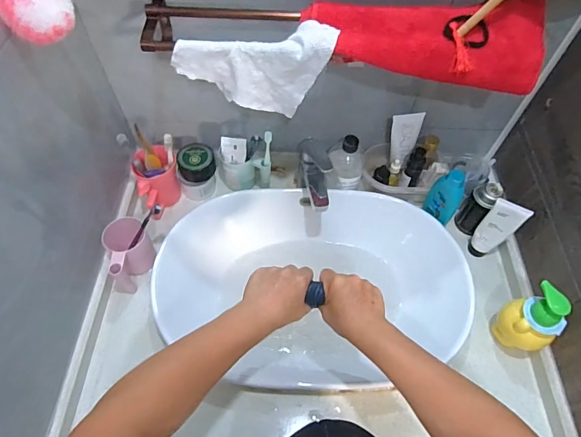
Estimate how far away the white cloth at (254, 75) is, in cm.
60.5
